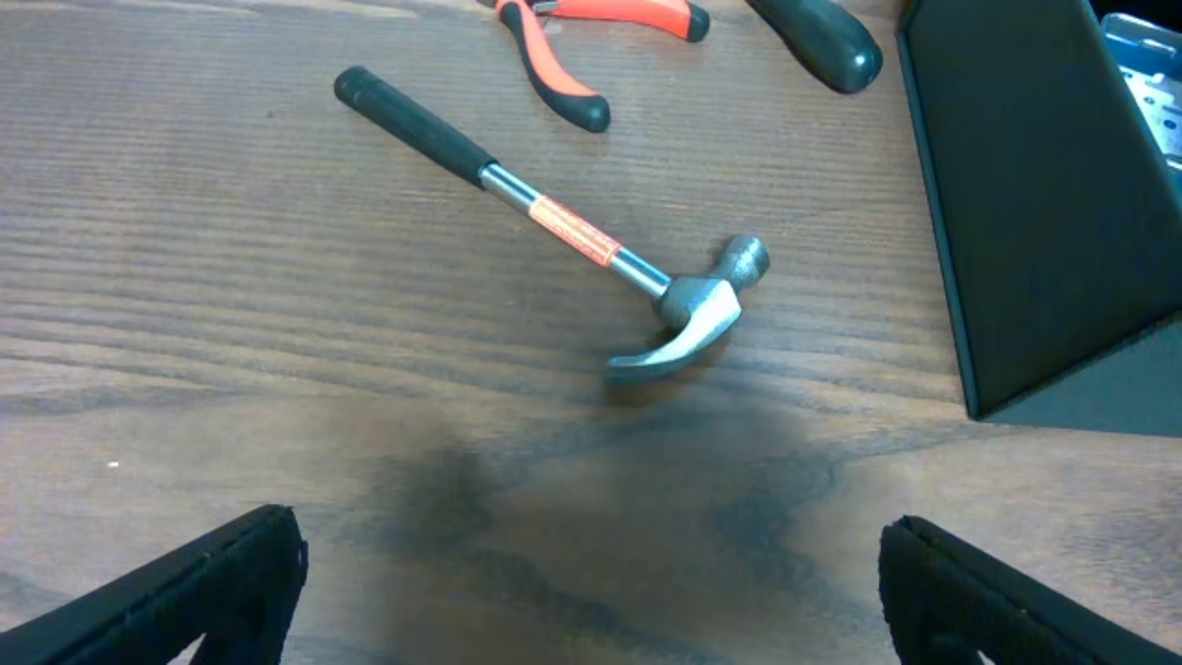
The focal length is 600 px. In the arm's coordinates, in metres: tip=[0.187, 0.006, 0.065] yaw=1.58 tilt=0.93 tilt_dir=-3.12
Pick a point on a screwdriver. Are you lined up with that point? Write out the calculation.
Screwdriver: at (819, 28)
Where the gripper would land, going straight down: (594, 586)
Offset right in the picture: about 0.089 m
Offset up in the picture: about 0.209 m
Picture right, in the arm's axes = (cos(yaw), sin(yaw)) = (cos(1.58), sin(1.58)) = (-0.009, 1.000)
Picture up, in the arm's axes = (-sin(yaw), cos(yaw)) = (-1.000, -0.009)
Move = offset right * picture right + offset up * picture up = 0.089 * (-0.009, 1.000) + 0.209 * (-1.000, -0.009) = (-0.210, 0.087) m
New position = tip + move = (0.187, 0.006) + (-0.210, 0.087) = (-0.023, 0.093) m
Distance to move = sqrt((-0.210)^2 + 0.087^2) = 0.227 m
Lined up (within 0.02 m)? 0.227 >= 0.02, so no
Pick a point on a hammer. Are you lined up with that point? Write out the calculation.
Hammer: at (695, 302)
Where the gripper would land, going straight down: (594, 586)
Offset right in the picture: about 0.030 m
Offset up in the picture: about 0.079 m
Picture right, in the arm's axes = (cos(yaw), sin(yaw)) = (cos(1.58), sin(1.58)) = (-0.009, 1.000)
Picture up, in the arm's axes = (-sin(yaw), cos(yaw)) = (-1.000, -0.009)
Move = offset right * picture right + offset up * picture up = 0.030 * (-0.009, 1.000) + 0.079 * (-1.000, -0.009) = (-0.079, 0.029) m
New position = tip + move = (0.187, 0.006) + (-0.079, 0.029) = (0.108, 0.035) m
Distance to move = sqrt((-0.079)^2 + 0.029^2) = 0.084 m
Lined up (within 0.02 m)? 0.084 >= 0.02, so no
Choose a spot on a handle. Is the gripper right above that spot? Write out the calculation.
Handle: at (366, 93)
Where the gripper would land, going straight down: (594, 586)
Offset right in the picture: about -0.091 m
Offset up in the picture: about 0.176 m
Picture right, in the arm's axes = (cos(yaw), sin(yaw)) = (cos(1.58), sin(1.58)) = (-0.009, 1.000)
Picture up, in the arm's axes = (-sin(yaw), cos(yaw)) = (-1.000, -0.009)
Move = offset right * picture right + offset up * picture up = -0.091 * (-0.009, 1.000) + 0.176 * (-1.000, -0.009) = (-0.175, -0.093) m
New position = tip + move = (0.187, 0.006) + (-0.175, -0.093) = (0.012, -0.087) m
Distance to move = sqrt((-0.175)^2 + (-0.093)^2) = 0.198 m
Lined up (within 0.02 m)? 0.198 >= 0.02, so no
